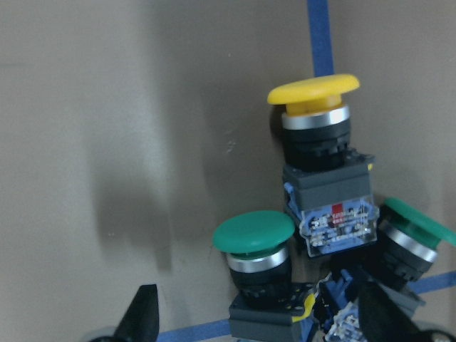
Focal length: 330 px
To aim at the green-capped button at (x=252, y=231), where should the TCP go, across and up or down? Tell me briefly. About 2 millimetres left and 32 millimetres up.
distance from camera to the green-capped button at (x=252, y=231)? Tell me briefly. Around 148 millimetres.
